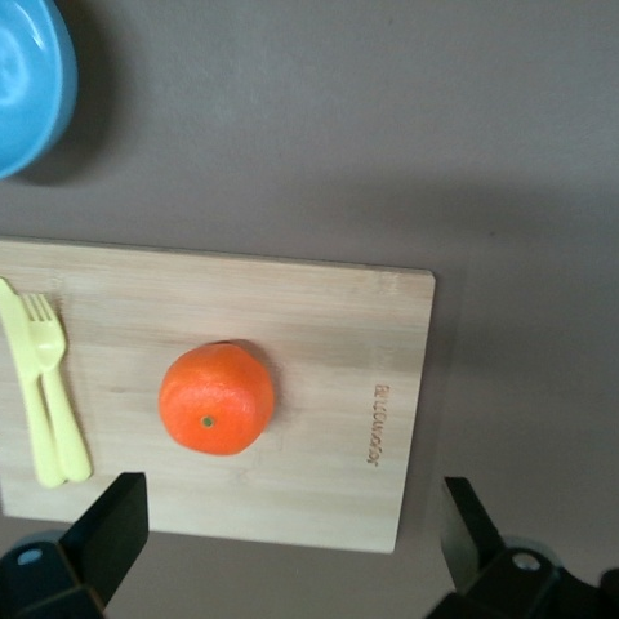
Suppose this photo were printed on window glass so it reads correctly from indoors. Seen from indoors, is the pale yellow fork at (x=45, y=328) to the left or right of the orange at (x=217, y=390)?
=> left
If a card slides sideways across the lens and the pale yellow fork at (x=45, y=328) is still visible after the orange at (x=217, y=390) is hidden, which side did the card come from, right or left?
=> right
